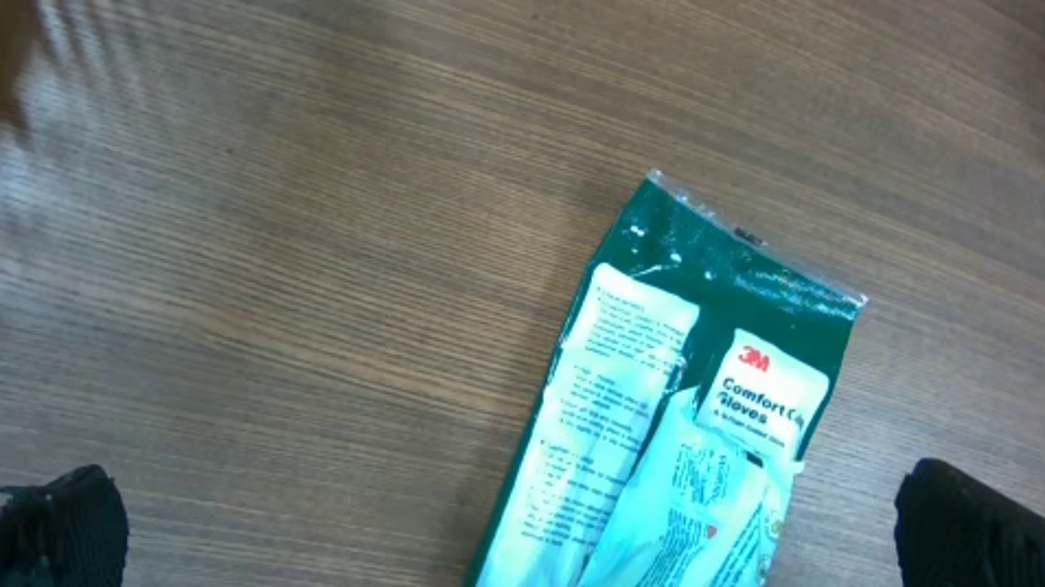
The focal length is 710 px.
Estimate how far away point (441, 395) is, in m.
0.294
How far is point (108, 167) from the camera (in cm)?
26.5
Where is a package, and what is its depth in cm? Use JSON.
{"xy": [629, 539], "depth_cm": 28.9}
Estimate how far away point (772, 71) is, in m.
0.347
